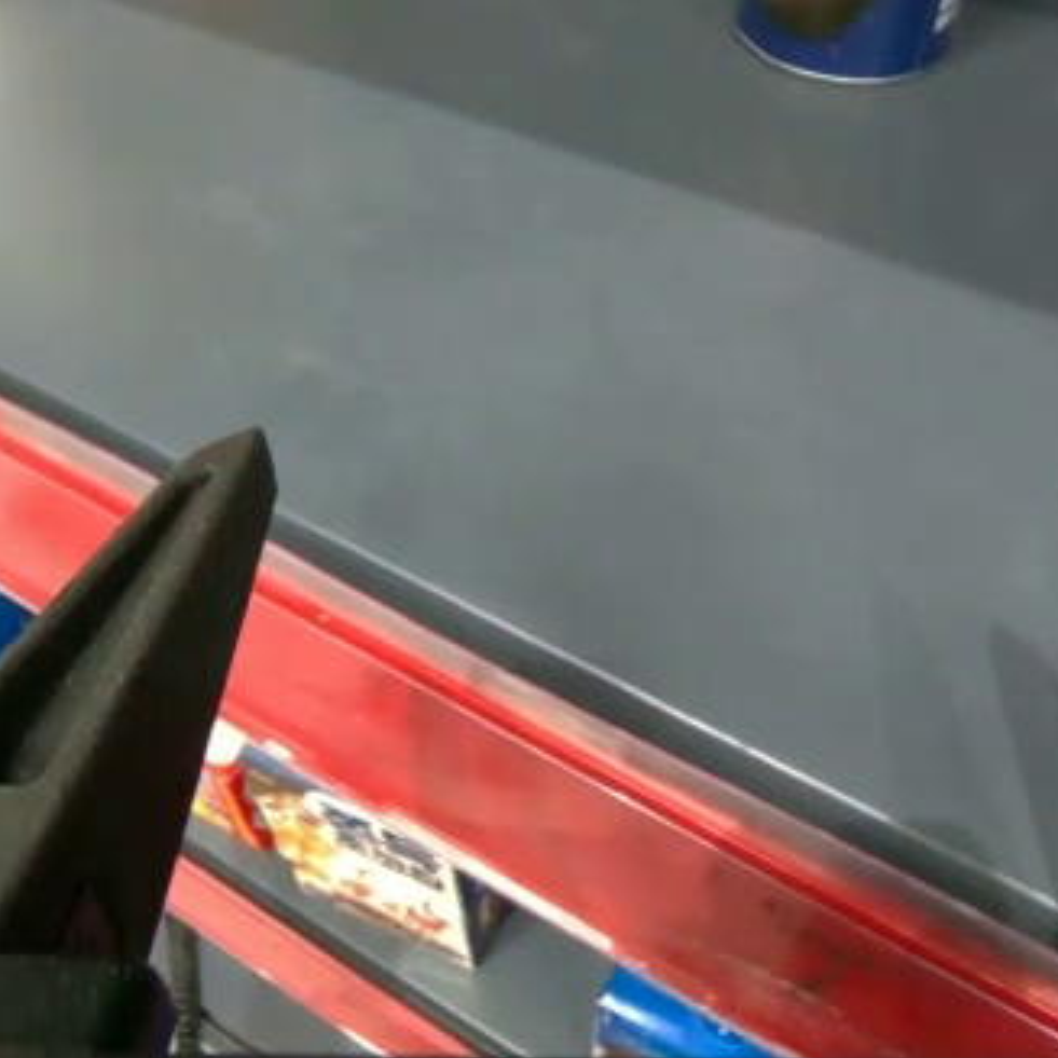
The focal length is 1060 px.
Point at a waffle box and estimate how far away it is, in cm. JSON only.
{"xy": [367, 862], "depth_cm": 49.1}
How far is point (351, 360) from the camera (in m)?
0.246
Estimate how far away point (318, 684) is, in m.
0.214
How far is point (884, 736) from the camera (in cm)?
19.8
